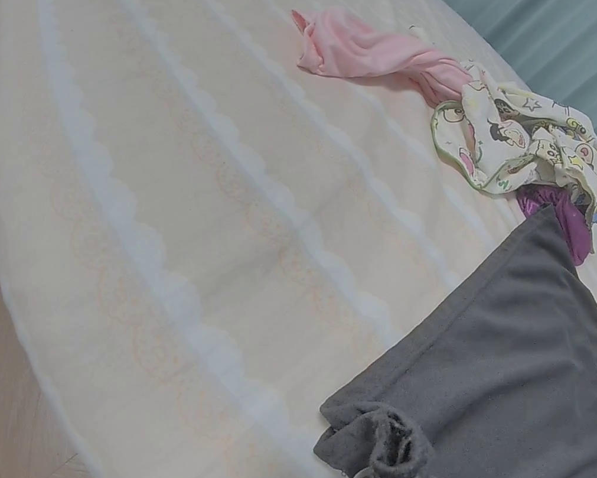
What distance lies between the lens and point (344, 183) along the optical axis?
8.19 inches

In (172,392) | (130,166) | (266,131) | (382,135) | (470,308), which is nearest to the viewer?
(172,392)

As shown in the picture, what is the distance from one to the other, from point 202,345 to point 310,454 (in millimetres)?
65

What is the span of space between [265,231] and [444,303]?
0.121 metres

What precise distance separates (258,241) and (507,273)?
20.5 centimetres

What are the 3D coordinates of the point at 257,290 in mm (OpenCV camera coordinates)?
(-19, 24, 146)

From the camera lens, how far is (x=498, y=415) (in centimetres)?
14.1

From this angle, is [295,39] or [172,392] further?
[295,39]

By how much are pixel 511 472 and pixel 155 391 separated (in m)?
0.204

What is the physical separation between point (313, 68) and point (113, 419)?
0.290m

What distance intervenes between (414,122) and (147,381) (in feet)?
1.009

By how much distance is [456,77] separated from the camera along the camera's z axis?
0.312 meters

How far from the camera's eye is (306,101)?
245 millimetres

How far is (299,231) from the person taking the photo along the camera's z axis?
173mm

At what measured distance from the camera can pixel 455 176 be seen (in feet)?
0.891

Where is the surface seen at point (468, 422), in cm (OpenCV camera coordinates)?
(9.4, 10.3, 13.5)

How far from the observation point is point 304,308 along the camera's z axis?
0.149 m

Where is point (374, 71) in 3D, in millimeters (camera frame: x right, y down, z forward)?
(65, -169, 292)

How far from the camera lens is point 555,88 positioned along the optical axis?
1089mm

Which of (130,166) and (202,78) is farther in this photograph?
(202,78)

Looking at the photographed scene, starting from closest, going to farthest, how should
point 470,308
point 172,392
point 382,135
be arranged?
1. point 172,392
2. point 470,308
3. point 382,135

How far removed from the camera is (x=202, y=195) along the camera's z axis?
16.5cm

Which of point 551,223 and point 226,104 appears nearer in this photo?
point 226,104
